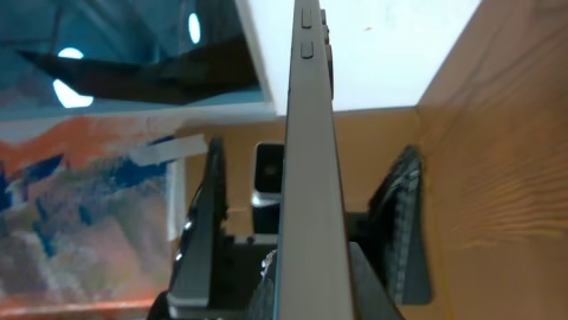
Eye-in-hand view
[INFO] the surface at 92,138 z-depth (inches): 37.9
[INFO] shallower of the surface at 529,101 and the surface at 194,247: surface at 194,247
[INFO] the surface at 407,72 z-depth (inches): 30.2
[INFO] the surface at 182,0 distance to camera (inches): 24.8
[INFO] closer to viewer the surface at 77,152 vs the surface at 445,315: surface at 445,315
[INFO] dist the surface at 445,315 to the surface at 92,138 (inches): 36.1
